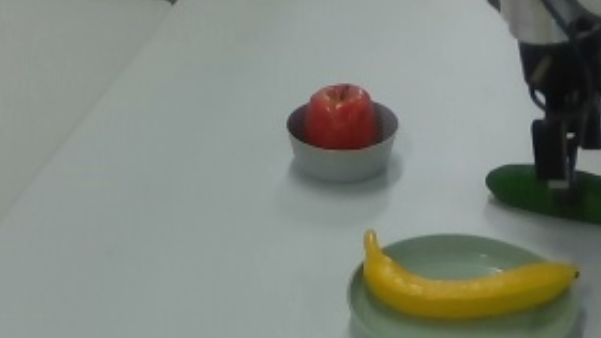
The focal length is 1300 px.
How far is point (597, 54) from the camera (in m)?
1.162
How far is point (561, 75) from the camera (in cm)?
116.8
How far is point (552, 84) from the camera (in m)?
1.176
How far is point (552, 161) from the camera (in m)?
1.216
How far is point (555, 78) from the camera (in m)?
1.171
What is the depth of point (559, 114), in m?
1.183
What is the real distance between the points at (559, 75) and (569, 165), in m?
0.087
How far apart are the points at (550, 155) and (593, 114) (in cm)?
12.0
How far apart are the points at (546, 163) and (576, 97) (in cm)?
6.6
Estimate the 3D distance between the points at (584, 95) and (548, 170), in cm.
8.5
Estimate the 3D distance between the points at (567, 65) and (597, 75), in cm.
3.4
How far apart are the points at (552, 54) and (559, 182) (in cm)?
12.3
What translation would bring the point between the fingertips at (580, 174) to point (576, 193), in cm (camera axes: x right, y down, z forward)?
-1.8, 2.2, -4.4
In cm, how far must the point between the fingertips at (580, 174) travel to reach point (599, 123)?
5.4
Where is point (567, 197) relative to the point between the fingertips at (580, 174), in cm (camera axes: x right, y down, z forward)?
-2.7, 2.6, -4.5
